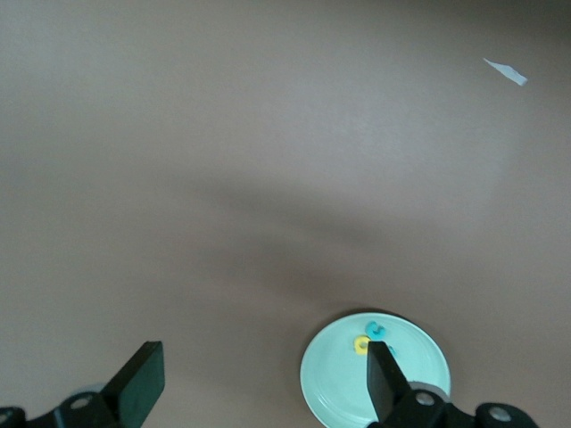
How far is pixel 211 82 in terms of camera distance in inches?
17.92

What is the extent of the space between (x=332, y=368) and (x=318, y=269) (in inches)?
5.80

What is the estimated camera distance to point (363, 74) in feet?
1.407

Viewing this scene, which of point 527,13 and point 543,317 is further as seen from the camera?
point 543,317

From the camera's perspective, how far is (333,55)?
1.410ft

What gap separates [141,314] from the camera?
52.8 cm

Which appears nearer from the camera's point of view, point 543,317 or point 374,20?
point 374,20

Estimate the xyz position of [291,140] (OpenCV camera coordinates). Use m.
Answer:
(0.004, -0.102, 0.455)

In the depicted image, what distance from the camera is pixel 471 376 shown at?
1.552 ft

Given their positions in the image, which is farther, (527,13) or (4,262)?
(4,262)

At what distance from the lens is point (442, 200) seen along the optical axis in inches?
17.38

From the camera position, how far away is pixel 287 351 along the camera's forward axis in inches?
19.89

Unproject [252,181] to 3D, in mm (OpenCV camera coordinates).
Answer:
(-48, -49, 471)

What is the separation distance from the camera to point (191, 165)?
47.8cm

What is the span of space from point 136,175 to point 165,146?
61 mm

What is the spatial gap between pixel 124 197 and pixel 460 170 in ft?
1.512

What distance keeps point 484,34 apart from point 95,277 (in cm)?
62.5

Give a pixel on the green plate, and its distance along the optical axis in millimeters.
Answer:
(335,384), 497 millimeters
